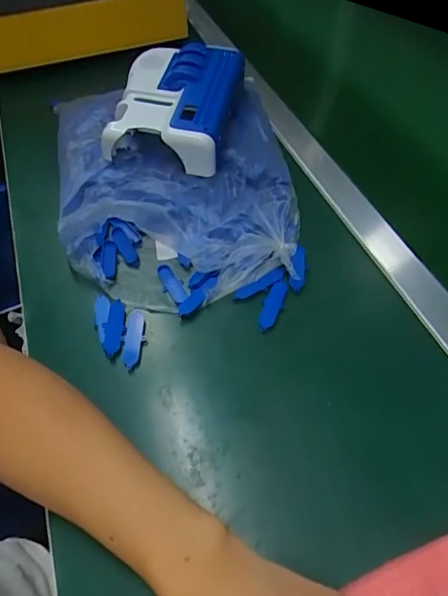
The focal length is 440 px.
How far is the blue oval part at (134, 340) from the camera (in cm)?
39.8
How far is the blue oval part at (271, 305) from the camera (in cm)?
39.9
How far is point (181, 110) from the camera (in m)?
0.46
